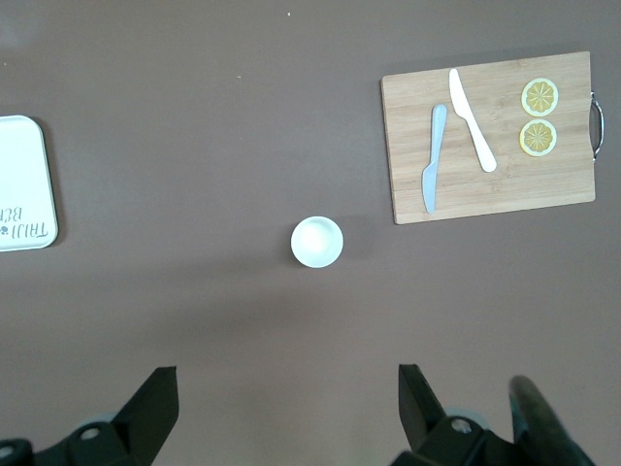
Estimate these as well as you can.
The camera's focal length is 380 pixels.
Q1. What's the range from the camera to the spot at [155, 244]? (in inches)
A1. 25.1 in

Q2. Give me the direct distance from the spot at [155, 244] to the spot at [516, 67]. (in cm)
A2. 65.7 cm

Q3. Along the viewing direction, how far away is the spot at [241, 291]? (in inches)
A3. 25.4 in

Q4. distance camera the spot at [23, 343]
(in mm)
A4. 659 mm

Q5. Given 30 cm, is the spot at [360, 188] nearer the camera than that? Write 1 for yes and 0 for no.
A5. 0

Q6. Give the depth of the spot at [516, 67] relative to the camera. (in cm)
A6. 59.0 cm

